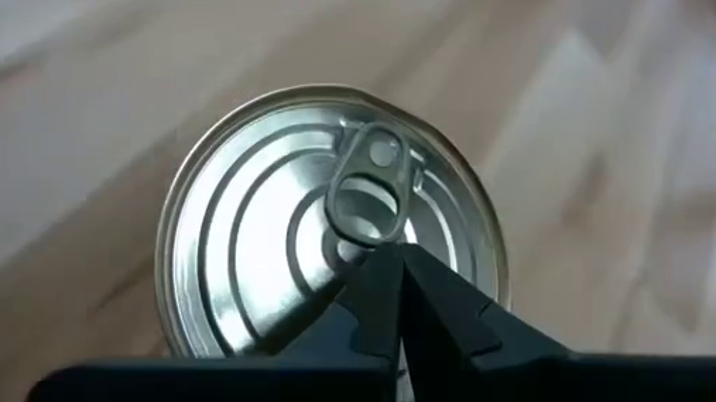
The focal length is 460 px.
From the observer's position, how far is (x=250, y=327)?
10.1 cm

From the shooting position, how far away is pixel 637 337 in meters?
0.172

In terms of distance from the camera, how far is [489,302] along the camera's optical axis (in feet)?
0.244

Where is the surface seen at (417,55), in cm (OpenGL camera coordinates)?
(2.2, 5.3, -16.5)

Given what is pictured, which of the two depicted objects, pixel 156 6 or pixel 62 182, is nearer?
pixel 62 182

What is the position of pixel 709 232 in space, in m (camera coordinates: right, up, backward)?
(0.161, -0.014, -0.207)

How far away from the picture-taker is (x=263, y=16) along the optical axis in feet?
0.472

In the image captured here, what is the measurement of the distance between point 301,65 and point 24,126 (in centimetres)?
7.6

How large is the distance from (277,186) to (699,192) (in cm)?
20.6

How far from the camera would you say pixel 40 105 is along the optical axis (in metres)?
0.113

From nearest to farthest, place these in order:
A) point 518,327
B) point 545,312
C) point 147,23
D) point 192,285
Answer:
point 518,327 < point 192,285 < point 147,23 < point 545,312

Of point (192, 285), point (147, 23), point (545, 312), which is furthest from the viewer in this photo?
point (545, 312)

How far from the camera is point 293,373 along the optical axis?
0.115 ft

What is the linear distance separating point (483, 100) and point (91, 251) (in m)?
0.137

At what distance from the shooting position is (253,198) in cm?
10.9

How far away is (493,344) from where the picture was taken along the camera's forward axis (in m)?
0.061

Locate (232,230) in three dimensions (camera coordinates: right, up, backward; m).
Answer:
(-0.029, -0.007, -0.105)

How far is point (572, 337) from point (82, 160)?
162mm

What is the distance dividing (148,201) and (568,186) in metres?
0.149

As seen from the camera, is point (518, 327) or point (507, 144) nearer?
point (518, 327)

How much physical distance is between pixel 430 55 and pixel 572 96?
2.79 inches

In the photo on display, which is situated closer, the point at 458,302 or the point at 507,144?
the point at 458,302

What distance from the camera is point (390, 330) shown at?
6.5cm
